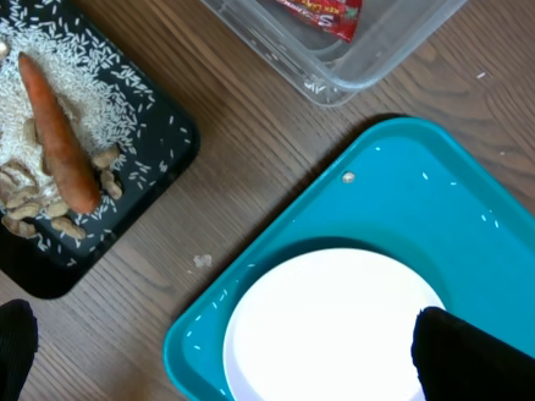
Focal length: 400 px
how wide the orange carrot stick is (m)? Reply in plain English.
Maybe 0.023 m.

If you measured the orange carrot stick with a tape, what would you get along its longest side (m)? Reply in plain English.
Estimated 0.133 m.

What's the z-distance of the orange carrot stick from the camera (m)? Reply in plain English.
I'd say 0.300 m.

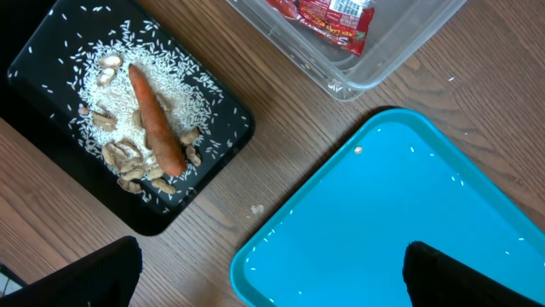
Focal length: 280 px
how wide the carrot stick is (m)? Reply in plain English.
Maybe 0.023 m.

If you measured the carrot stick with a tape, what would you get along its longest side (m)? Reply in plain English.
Estimated 0.133 m.

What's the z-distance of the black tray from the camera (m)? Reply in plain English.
I'd say 0.316 m.

